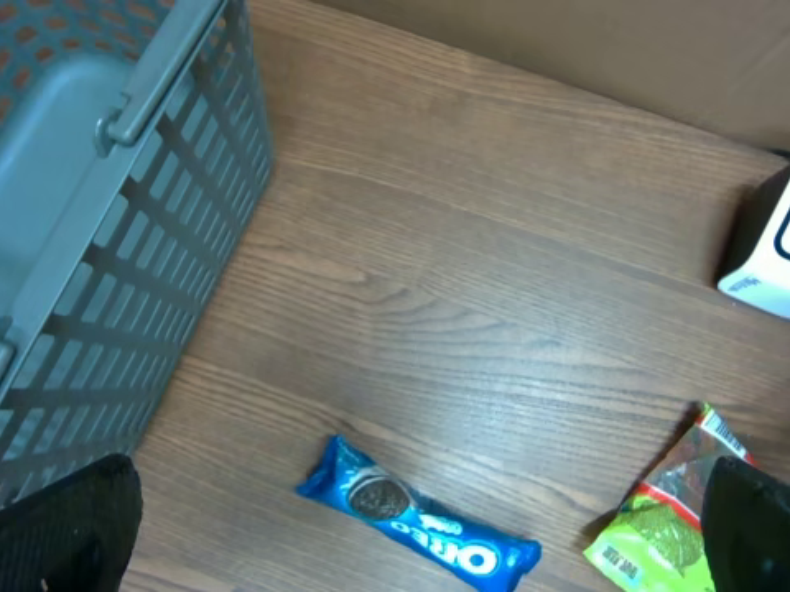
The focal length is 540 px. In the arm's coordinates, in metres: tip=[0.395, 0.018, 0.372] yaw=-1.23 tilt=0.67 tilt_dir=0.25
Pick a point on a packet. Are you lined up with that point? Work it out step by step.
Packet: at (647, 550)
Spot straight below the gripper: (381, 429)
Error right in the image: about 0.218 m
Error up in the image: about -0.094 m
Image right, in the arm's axes = (cos(yaw), sin(yaw)) = (cos(-1.23), sin(-1.23)) = (0.334, -0.942)
Image up, in the arm's axes = (-sin(yaw), cos(yaw)) = (0.942, 0.334)
Move = error right * image right + error up * image up = 0.218 * (0.334, -0.942) + (-0.094) * (0.942, 0.334) = (-0.016, -0.237) m
Goal = tip + move = (0.395, 0.018) + (-0.016, -0.237) = (0.379, -0.219) m
Distance to move = sqrt((-0.016)^2 + (-0.237)^2) = 0.238 m
Lined up (within 0.02 m)? 0.238 >= 0.02, so no
